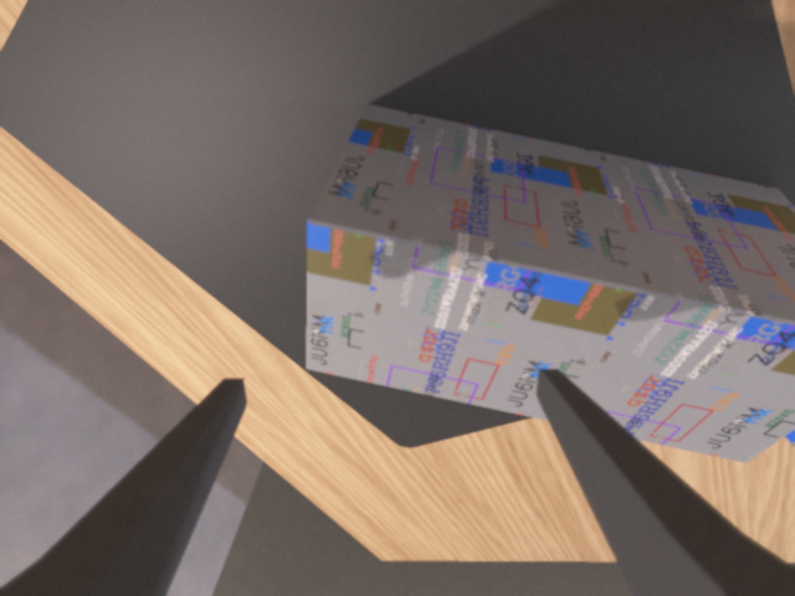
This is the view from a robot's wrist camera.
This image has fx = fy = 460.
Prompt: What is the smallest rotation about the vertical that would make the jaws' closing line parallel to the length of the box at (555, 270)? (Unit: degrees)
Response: 9

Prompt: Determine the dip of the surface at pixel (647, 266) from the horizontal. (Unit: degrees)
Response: 90

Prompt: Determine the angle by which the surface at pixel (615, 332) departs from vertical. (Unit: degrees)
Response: 90

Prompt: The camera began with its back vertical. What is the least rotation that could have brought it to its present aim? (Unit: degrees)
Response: 46

